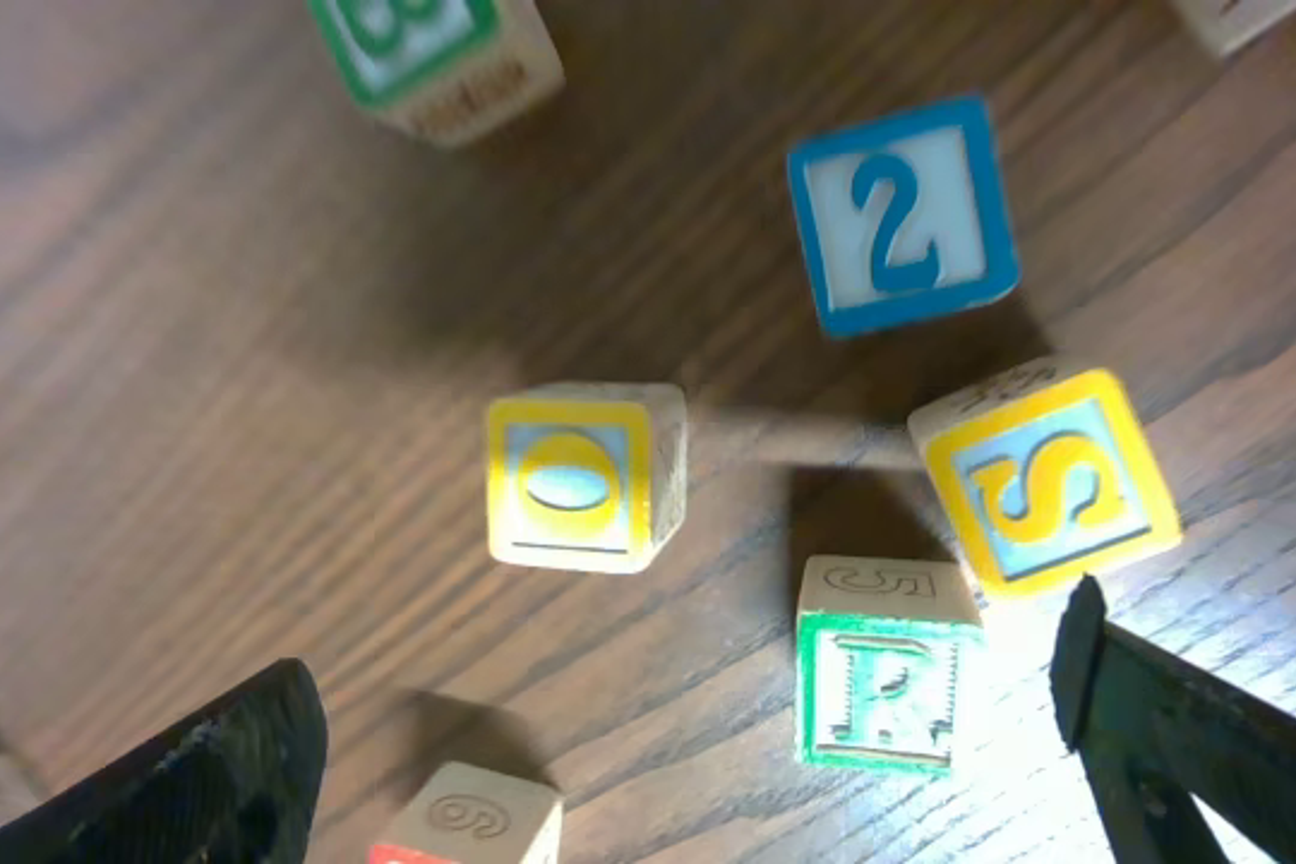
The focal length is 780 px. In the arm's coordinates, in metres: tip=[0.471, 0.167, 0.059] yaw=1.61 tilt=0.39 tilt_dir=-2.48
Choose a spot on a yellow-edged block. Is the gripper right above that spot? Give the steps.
Yellow-edged block: pixel (1030, 442)
Going straight down, the gripper lands at: (752, 560)
Error right in the image: about 0.046 m
Error up in the image: about 0.030 m
Image right, in the arm's axes = (cos(yaw), sin(yaw)) = (cos(1.61), sin(1.61)) = (-0.039, 0.999)
Image up, in the arm's axes = (-sin(yaw), cos(yaw)) = (-0.999, -0.039)
Move = error right * image right + error up * image up = 0.046 * (-0.039, 0.999) + 0.030 * (-0.999, -0.039) = (-0.032, 0.045) m
New position = tip + move = (0.471, 0.167) + (-0.032, 0.045) = (0.439, 0.212) m
Length of the move = sqrt((-0.032)^2 + 0.045^2) = 0.055 m
Lined up (within 0.02 m)? 0.055 >= 0.02, so no
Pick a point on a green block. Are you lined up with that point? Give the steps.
Green block: pixel (397, 39)
Going straight down, the gripper lands at: (752, 560)
Error right in the image: about -0.056 m
Error up in the image: about 0.096 m
Image right, in the arm's axes = (cos(yaw), sin(yaw)) = (cos(1.61), sin(1.61)) = (-0.039, 0.999)
Image up, in the arm's axes = (-sin(yaw), cos(yaw)) = (-0.999, -0.039)
Move = error right * image right + error up * image up = -0.056 * (-0.039, 0.999) + 0.096 * (-0.999, -0.039) = (-0.094, -0.060) m
New position = tip + move = (0.471, 0.167) + (-0.094, -0.060) = (0.377, 0.107) m
Length of the move = sqrt((-0.094)^2 + (-0.060)^2) = 0.112 m
Lined up (within 0.02 m)? 0.112 >= 0.02, so no
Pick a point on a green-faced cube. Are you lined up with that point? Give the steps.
Green-faced cube: pixel (891, 637)
Going straight down, the gripper lands at: (752, 560)
Error right in the image: about 0.027 m
Error up in the image: about -0.002 m
Image right, in the arm's axes = (cos(yaw), sin(yaw)) = (cos(1.61), sin(1.61)) = (-0.039, 0.999)
Image up, in the arm's axes = (-sin(yaw), cos(yaw)) = (-0.999, -0.039)
Move = error right * image right + error up * image up = 0.027 * (-0.039, 0.999) + (-0.002) * (-0.999, -0.039) = (0.001, 0.027) m
New position = tip + move = (0.471, 0.167) + (0.001, 0.027) = (0.472, 0.194) m
Length of the move = sqrt(0.001^2 + 0.027^2) = 0.027 m
Lined up (within 0.02 m)? 0.027 >= 0.02, so no
